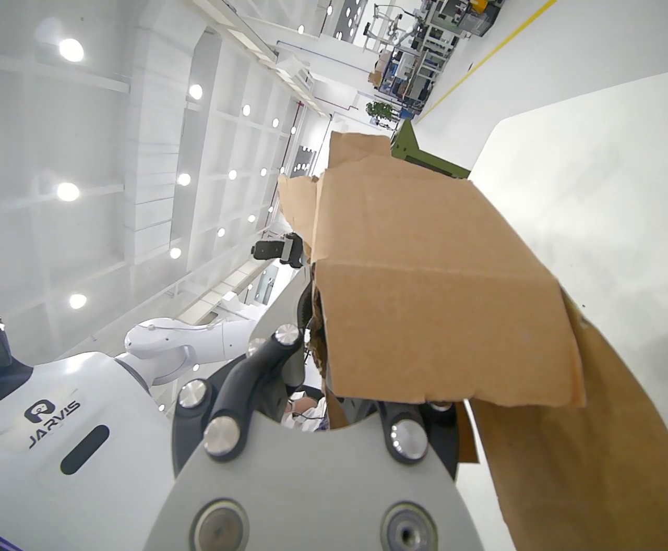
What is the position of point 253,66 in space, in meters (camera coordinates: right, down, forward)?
(-1.499, -3.974, 4.779)

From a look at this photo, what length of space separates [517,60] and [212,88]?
14.811 feet

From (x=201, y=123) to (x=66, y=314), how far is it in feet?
12.132

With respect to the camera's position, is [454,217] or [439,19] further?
[439,19]

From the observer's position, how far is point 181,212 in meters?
4.621

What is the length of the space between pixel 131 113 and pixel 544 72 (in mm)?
4869

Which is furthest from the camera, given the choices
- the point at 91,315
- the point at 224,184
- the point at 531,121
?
the point at 224,184

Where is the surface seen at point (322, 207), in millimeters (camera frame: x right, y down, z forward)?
(-3, -23, 101)

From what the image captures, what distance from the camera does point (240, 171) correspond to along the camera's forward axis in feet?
18.335

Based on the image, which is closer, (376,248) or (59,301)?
(376,248)

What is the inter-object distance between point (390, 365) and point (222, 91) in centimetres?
571.9

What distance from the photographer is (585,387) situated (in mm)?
61

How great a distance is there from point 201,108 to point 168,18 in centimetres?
127.8

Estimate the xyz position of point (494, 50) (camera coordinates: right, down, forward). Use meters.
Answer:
(1.447, -1.857, 1.973)

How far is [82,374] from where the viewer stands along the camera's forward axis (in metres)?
0.358

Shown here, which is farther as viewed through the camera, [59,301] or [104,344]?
[104,344]

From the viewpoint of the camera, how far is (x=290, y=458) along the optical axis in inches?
2.12

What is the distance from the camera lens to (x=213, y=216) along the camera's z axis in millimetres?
5287

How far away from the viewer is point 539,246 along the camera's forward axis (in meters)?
0.277

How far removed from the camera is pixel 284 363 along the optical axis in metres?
0.080

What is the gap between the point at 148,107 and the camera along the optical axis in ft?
11.633

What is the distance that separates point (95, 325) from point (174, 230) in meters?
2.044

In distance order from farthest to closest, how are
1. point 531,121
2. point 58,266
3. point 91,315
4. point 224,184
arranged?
point 224,184
point 91,315
point 58,266
point 531,121
